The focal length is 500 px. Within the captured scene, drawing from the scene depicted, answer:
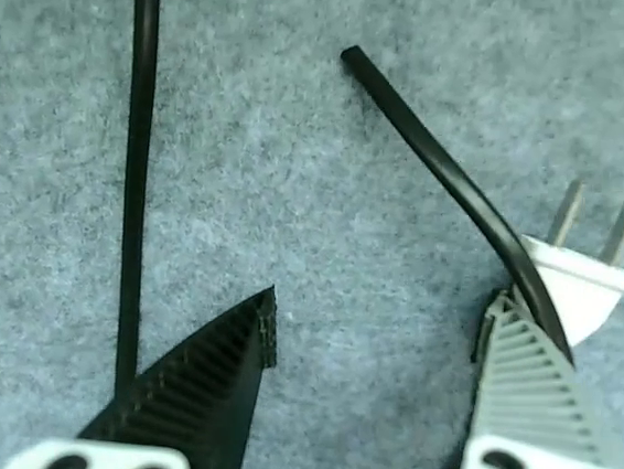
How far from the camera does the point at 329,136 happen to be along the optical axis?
12.1 centimetres

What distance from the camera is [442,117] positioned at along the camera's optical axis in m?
0.12

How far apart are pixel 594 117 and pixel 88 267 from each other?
0.13 metres

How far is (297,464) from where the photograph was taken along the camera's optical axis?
5.22 inches

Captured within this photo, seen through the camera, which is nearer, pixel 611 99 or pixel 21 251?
pixel 611 99

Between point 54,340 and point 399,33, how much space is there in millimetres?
120

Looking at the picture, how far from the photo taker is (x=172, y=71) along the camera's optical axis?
4.84 inches

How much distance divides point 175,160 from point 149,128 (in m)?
0.01

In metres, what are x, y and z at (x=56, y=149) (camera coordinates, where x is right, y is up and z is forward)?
(-0.066, 0.022, 0.129)

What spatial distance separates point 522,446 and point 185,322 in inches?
3.33

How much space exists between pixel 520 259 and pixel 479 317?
2.4 centimetres

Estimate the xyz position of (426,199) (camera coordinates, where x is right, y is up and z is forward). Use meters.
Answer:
(0.027, 0.008, 0.120)

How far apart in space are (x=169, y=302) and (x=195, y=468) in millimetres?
59

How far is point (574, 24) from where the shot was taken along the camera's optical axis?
112 mm

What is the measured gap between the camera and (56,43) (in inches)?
4.94

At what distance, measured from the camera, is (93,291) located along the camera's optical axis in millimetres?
133

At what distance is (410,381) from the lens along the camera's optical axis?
0.13 m

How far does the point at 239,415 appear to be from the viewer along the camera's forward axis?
101 mm

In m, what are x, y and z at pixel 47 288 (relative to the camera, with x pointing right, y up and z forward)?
(-0.071, -0.015, 0.134)
